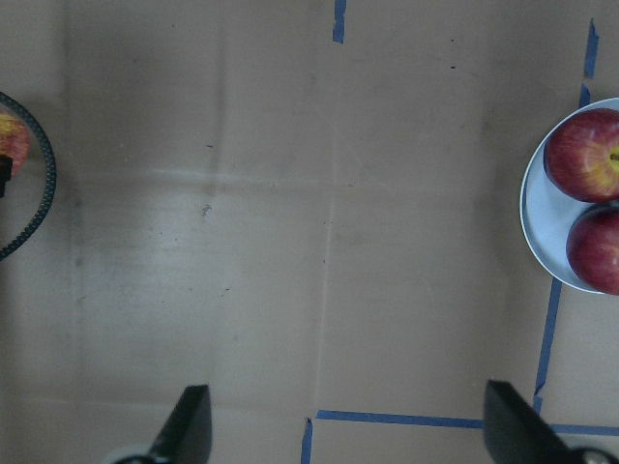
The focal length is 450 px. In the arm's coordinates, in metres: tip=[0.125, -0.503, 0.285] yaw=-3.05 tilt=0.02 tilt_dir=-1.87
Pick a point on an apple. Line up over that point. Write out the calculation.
Apple: at (581, 150)
Spot straight below the gripper: (324, 267)
Gap right in the picture ≈ 0.205 m
Gap up in the picture ≈ 0.101 m
Picture right, in the arm's axes = (cos(yaw), sin(yaw)) = (cos(-3.05), sin(-3.05)) = (-0.996, -0.091)
Picture up, in the arm's axes = (-sin(yaw), cos(yaw)) = (0.091, -0.996)
Move = gap right · picture right + gap up · picture up = 0.205 · (-0.996, -0.091) + 0.101 · (0.091, -0.996) = (-0.195, -0.119) m
New position = tip + move = (0.125, -0.503) + (-0.195, -0.119) = (-0.070, -0.622) m
Length of the move = √((-0.195)² + (-0.119)²) = 0.228 m
Lined up before the move (within 0.02 m)? 0.228 ≥ 0.02, so no
